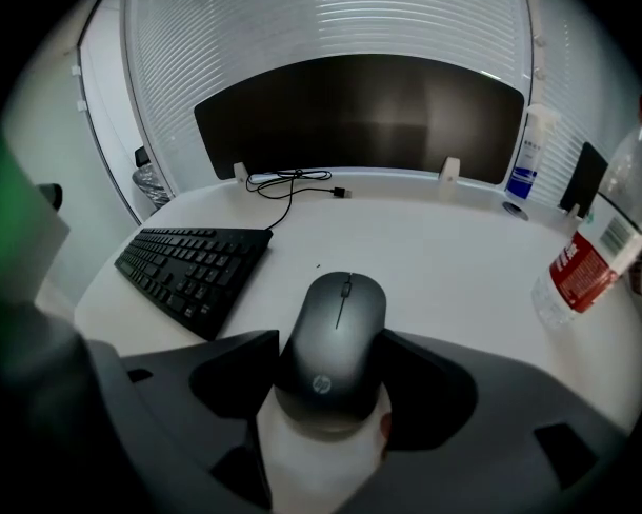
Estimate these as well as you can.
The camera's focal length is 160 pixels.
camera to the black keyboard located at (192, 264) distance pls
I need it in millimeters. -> 156 mm
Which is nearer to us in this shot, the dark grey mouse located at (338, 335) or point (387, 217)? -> the dark grey mouse located at (338, 335)
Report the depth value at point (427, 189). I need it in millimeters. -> 265 mm
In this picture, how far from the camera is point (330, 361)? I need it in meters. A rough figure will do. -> 0.07 m
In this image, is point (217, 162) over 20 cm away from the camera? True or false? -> true
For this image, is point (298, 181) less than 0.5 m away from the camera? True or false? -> true
